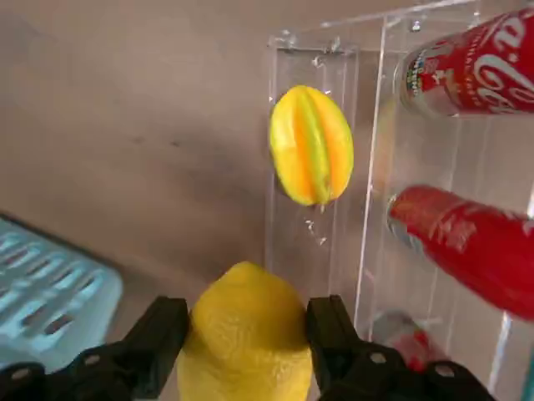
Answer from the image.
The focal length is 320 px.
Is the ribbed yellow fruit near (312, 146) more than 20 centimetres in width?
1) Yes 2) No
2
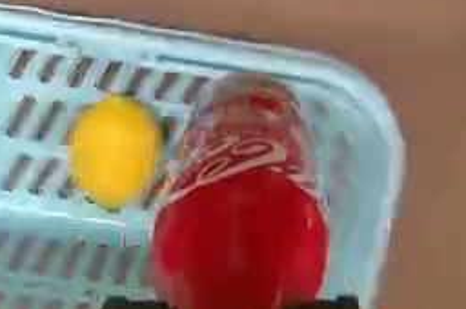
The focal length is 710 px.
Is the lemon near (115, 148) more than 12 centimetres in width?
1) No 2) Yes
1
